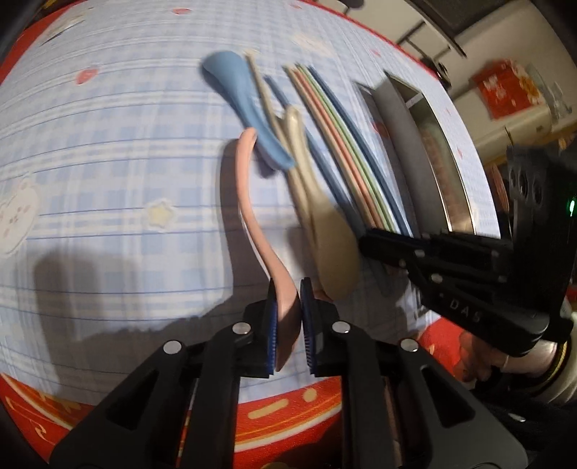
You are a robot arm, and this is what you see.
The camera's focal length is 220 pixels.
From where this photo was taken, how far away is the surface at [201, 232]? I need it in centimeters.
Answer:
Roughly 12.1 cm from the viewpoint.
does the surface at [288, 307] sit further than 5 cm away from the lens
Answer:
Yes.
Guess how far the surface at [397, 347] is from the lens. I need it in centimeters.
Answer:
The surface at [397, 347] sits about 6.4 cm away.
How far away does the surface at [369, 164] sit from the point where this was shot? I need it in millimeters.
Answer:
It's 193 mm away.
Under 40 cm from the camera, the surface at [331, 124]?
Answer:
Yes.
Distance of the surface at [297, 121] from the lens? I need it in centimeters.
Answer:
Somewhere near 15.3 cm.
